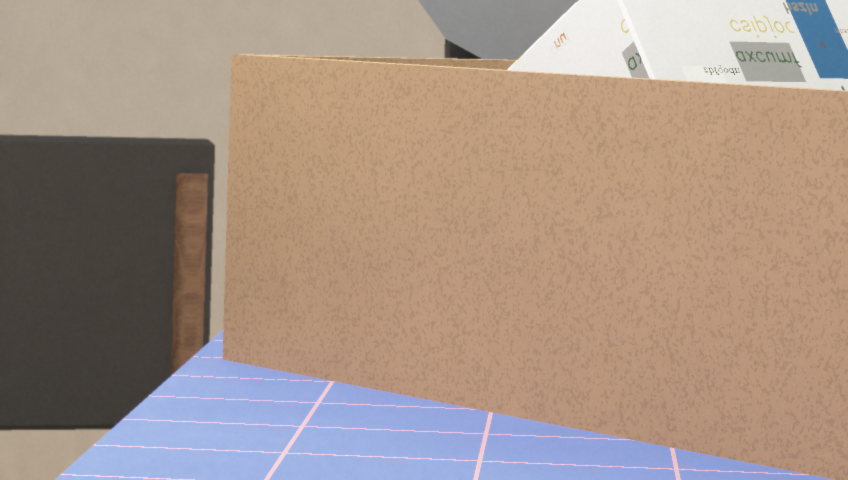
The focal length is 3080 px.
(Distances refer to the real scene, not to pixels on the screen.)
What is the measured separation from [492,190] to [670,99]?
60 millimetres

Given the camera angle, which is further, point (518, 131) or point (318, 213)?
point (318, 213)

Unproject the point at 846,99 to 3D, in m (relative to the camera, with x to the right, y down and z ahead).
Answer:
(0.081, -0.027, 0.591)

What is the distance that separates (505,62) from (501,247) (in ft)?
0.44

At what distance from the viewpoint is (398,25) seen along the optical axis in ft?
11.81

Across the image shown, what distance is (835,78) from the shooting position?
0.72 meters

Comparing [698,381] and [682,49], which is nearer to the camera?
[698,381]

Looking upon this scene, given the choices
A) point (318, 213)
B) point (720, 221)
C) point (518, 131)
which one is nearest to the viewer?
point (720, 221)

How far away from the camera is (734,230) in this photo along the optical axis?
2.020 feet

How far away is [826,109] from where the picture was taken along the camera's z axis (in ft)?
1.95

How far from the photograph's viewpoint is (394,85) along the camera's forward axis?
0.70 m

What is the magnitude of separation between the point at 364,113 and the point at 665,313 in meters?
0.11

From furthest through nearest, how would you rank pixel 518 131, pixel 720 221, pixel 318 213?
pixel 318 213
pixel 518 131
pixel 720 221

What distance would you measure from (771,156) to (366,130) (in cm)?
13.1

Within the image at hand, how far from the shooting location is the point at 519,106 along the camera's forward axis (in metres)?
0.67

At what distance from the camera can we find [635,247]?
2.096 feet

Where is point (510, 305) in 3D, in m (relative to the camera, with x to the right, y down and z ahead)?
(0.019, 0.014, 0.671)

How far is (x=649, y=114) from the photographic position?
2.082ft

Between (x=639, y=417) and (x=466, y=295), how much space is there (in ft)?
0.20

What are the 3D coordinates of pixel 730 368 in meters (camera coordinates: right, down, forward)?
(0.061, 0.026, 0.617)

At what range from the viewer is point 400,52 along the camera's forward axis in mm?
3599

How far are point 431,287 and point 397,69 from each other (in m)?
0.05

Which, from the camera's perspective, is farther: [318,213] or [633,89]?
[318,213]
